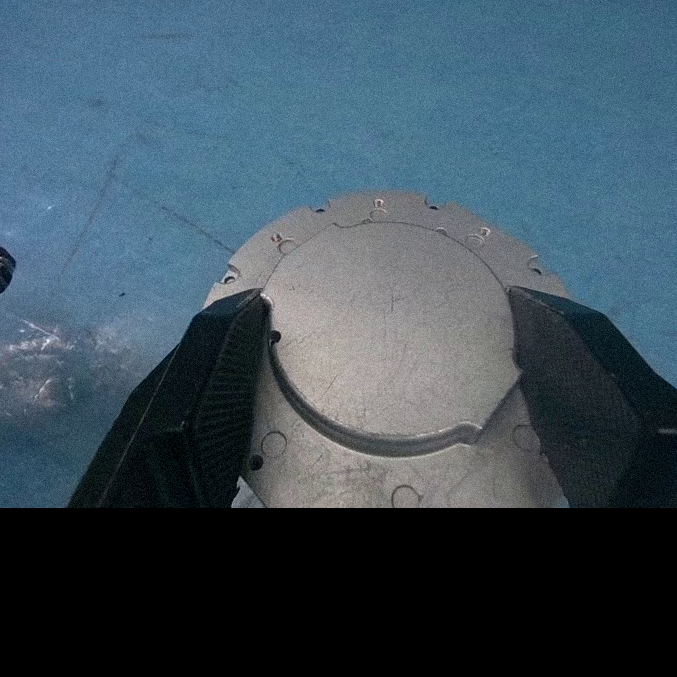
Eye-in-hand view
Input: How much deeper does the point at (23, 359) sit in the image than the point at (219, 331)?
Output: Estimated 68 millimetres.
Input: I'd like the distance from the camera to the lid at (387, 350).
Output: About 91 millimetres.
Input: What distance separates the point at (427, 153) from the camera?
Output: Somewhere near 190 millimetres.
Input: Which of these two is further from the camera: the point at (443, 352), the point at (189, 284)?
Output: The point at (189, 284), I'd say.
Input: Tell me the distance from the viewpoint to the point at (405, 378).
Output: Depth: 87 millimetres.
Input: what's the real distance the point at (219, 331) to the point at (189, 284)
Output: Best guess: 89 millimetres.
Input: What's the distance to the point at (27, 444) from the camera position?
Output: The depth is 129 millimetres.
